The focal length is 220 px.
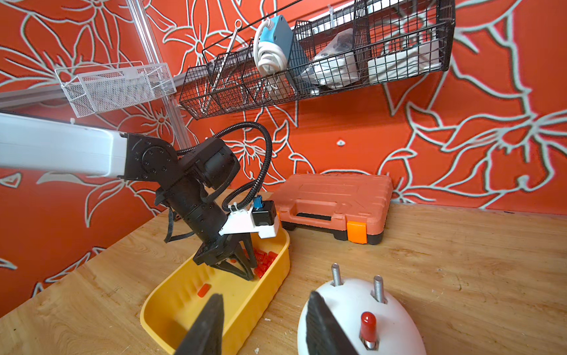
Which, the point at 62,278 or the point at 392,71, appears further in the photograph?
the point at 62,278

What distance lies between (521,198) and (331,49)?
45.1 cm

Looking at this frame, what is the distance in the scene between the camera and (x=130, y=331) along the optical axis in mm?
366

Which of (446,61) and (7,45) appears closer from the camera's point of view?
(446,61)

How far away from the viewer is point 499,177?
47.1cm

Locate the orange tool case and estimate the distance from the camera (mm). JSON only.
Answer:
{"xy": [333, 198], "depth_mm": 507}

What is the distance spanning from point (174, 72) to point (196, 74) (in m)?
0.138

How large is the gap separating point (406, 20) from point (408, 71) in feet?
0.513

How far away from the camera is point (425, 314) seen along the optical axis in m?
0.313

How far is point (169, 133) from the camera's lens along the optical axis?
858 mm

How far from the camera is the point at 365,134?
22.17 inches

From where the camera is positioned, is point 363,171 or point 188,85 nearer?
point 363,171

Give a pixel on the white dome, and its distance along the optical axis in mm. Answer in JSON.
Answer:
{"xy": [402, 328], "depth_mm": 198}

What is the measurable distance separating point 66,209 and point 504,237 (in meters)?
1.015

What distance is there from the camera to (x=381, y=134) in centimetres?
54.7

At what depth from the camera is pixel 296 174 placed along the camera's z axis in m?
0.676

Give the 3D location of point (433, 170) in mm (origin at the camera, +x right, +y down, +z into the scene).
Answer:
(330, -14, 521)

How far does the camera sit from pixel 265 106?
0.506m

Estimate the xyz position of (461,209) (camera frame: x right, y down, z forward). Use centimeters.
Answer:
(36.5, 6.1, 49.0)
